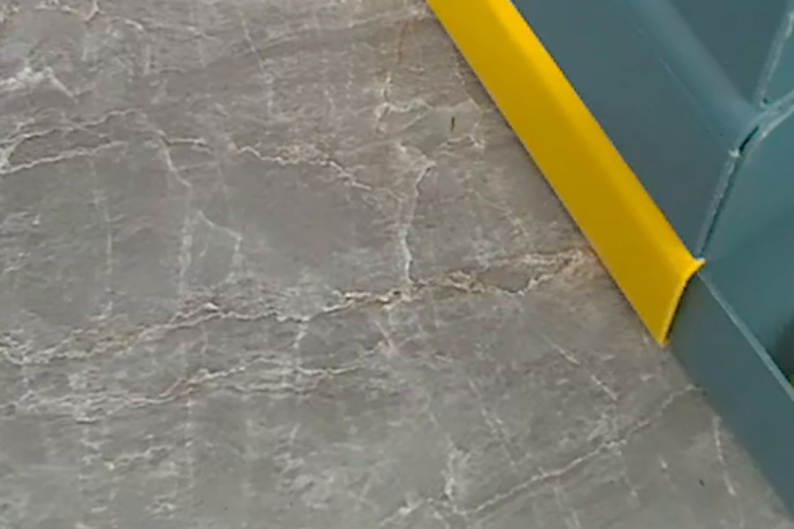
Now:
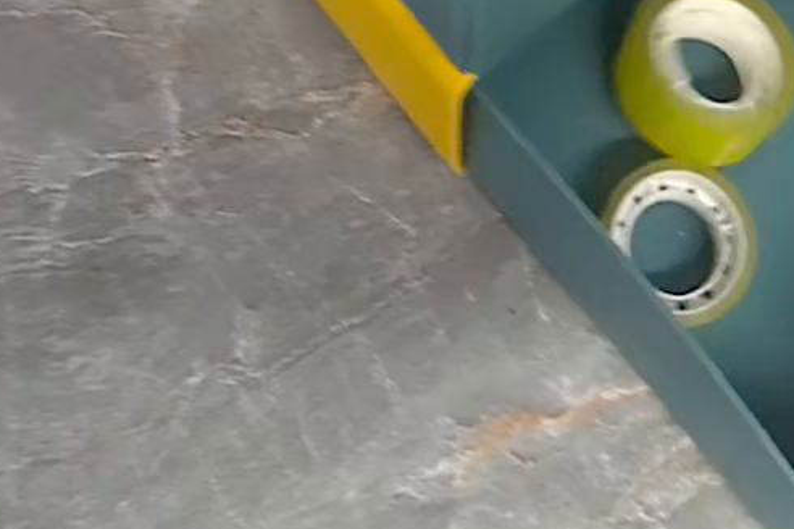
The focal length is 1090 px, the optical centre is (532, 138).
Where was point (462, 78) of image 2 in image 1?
[692, 262]
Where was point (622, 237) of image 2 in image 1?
out of view
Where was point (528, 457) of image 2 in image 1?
out of view
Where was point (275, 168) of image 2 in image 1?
[492, 322]
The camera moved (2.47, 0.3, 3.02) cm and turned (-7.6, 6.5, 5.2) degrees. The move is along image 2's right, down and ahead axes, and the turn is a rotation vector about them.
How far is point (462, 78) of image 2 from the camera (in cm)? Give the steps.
In image 1: (692, 262)
Lens distortion: small, but non-square pixels can throw off triangulation
Depth: about 23.9 cm
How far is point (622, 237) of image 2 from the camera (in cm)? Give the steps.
In image 1: out of view, so can't triangulate
Depth: about 30.2 cm
